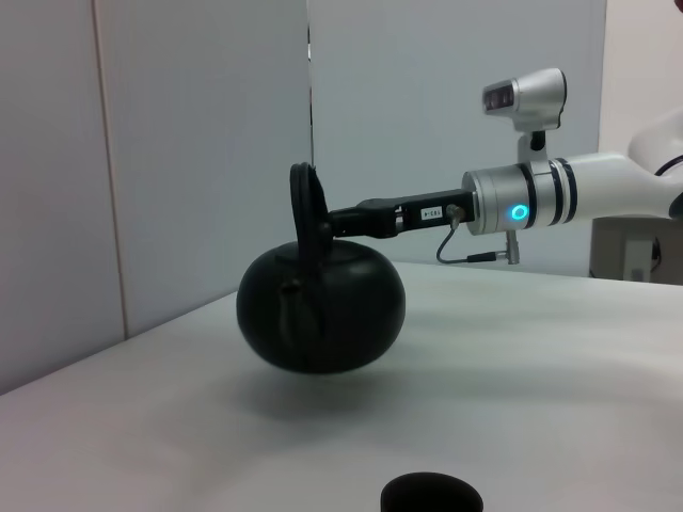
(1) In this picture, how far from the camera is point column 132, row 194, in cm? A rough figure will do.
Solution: 67cm
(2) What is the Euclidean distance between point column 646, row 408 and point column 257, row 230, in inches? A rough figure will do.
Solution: 21in
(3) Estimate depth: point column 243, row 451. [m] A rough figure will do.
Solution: 0.44m
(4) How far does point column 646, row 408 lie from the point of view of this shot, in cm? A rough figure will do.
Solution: 48cm
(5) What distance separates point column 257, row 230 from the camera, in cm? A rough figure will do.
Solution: 87cm
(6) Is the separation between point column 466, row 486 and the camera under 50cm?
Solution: yes
